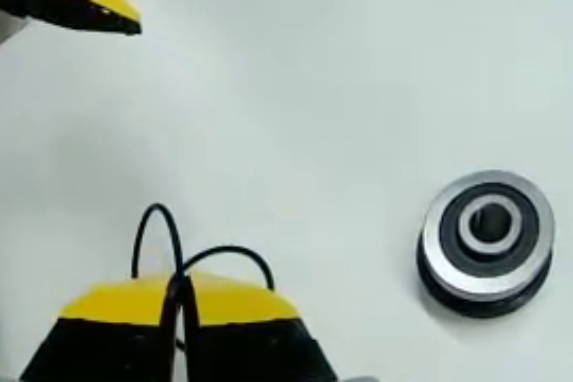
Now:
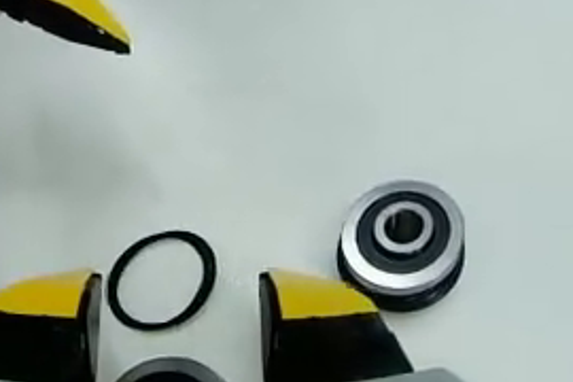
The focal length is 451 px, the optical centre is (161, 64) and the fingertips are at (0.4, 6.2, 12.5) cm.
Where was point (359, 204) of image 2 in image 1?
[439, 201]
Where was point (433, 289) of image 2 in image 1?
[521, 291]
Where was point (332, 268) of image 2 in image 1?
[412, 274]
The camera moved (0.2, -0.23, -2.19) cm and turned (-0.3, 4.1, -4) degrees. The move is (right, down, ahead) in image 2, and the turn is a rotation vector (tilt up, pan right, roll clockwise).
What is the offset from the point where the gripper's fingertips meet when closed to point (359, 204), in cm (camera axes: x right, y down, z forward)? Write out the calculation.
In image 1: (439, 201)
Lens distortion: too large to triangulate
Depth ≈ 13.8 cm
Right of the camera ≈ 6.7 cm
Down from the camera ≈ 4.8 cm
From the fingertips = (right, down, depth) − fingertips = (6.7, 4.8, 13.8) − (0.4, 6.2, 12.5) = (6.3, -1.4, 1.3) cm
If I closed now, would that point be between the fingertips? no
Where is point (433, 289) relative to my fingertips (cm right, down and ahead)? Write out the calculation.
In image 1: (521, 291)
Lens distortion: too large to triangulate
Depth ≈ 10.7 cm
Right of the camera ≈ 8.3 cm
Down from the camera ≈ 6.9 cm
From the fingertips = (right, down, depth) − fingertips = (8.3, 6.9, 10.7) − (0.4, 6.2, 12.5) = (7.9, 0.7, -1.8) cm
If I closed now, would that point be between the fingertips? no
